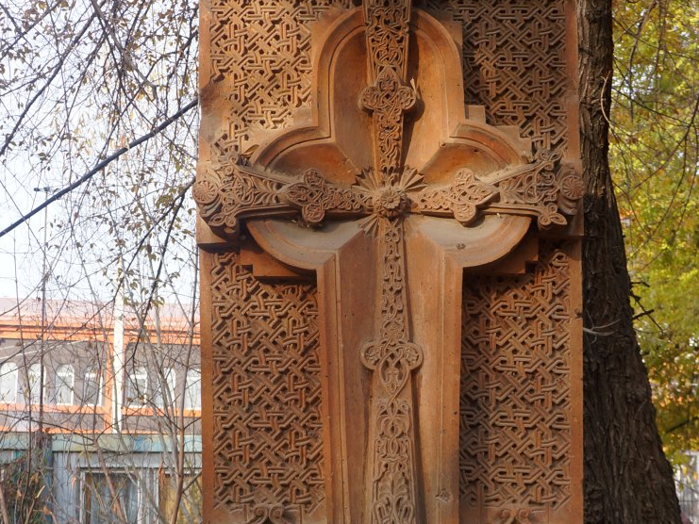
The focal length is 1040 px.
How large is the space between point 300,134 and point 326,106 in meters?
0.14

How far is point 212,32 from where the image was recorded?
367 cm

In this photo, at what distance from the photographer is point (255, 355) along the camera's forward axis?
346cm

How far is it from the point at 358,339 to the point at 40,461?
3.98 m

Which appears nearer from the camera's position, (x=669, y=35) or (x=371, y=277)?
(x=371, y=277)

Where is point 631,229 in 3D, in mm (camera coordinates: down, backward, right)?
(-284, -8996, 2461)

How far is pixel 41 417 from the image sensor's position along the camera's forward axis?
5.82 meters

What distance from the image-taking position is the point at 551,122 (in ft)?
11.8

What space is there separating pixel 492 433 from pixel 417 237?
70 cm

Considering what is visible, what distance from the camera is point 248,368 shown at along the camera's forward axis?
346cm

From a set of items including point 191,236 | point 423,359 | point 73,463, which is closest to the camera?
point 423,359

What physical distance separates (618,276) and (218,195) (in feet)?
8.19

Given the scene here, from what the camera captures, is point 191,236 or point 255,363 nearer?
point 255,363

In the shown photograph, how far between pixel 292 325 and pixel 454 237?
616 mm

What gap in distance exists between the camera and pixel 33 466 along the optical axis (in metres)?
6.81

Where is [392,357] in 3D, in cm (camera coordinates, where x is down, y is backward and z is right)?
(31, -336, 14)

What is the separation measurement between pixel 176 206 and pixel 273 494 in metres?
2.94

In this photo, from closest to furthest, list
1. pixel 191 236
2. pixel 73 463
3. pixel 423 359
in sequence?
pixel 423 359, pixel 191 236, pixel 73 463

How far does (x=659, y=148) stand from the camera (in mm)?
8376

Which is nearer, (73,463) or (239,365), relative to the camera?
(239,365)

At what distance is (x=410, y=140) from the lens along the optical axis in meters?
3.60

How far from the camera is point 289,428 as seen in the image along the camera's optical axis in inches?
135

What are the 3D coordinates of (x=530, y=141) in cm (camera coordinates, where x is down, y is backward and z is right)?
(-41, -349, 61)
